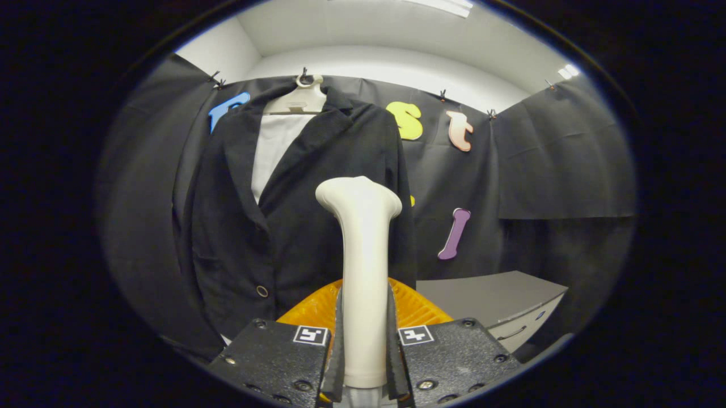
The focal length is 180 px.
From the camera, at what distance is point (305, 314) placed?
0.080 metres

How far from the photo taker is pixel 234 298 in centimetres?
19.2

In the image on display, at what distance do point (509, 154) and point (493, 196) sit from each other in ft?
1.000

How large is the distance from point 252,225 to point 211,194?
0.363ft

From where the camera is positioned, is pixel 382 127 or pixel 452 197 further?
pixel 452 197

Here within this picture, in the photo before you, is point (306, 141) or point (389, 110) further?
point (389, 110)

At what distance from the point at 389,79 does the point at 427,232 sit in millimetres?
988

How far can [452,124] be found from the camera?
81.3cm

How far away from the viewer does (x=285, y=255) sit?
0.756 ft

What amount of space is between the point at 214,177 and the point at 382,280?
314mm

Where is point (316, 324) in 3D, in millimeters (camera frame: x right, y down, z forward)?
(-27, 70, 72)

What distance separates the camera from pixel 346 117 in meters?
0.285

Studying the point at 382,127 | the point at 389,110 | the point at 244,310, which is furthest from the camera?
the point at 389,110

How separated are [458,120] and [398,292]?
1.054 m

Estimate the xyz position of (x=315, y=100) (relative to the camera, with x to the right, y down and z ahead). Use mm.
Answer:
(-107, -248, 300)

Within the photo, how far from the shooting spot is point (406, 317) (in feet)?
0.270

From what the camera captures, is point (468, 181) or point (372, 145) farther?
point (468, 181)

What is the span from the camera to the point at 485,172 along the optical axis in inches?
33.98

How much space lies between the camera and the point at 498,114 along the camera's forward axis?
0.765 m

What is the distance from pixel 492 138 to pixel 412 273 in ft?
3.567

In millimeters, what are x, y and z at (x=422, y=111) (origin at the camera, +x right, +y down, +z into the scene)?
(284, -576, 807)

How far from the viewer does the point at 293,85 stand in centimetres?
29.3

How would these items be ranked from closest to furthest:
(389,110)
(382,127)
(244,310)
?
(244,310) → (382,127) → (389,110)
